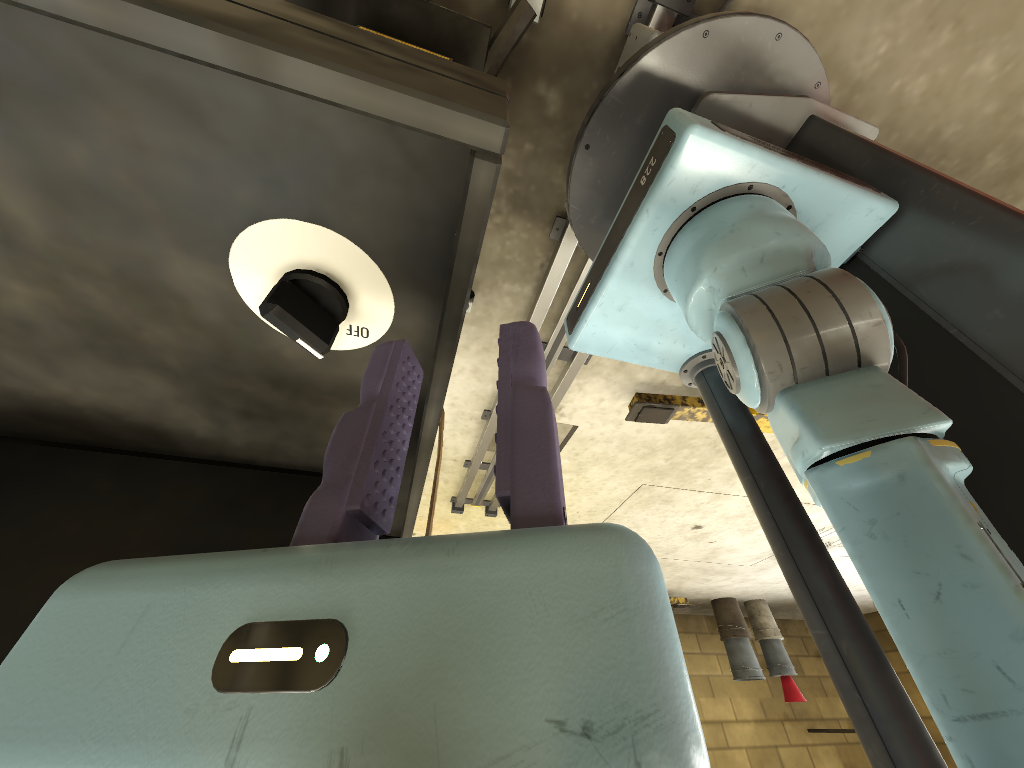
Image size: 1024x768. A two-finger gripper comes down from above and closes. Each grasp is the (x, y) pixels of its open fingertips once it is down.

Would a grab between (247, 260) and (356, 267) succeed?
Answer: No

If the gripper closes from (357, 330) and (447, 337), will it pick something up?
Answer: No

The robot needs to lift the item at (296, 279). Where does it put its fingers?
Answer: [[239, 253], [374, 337]]

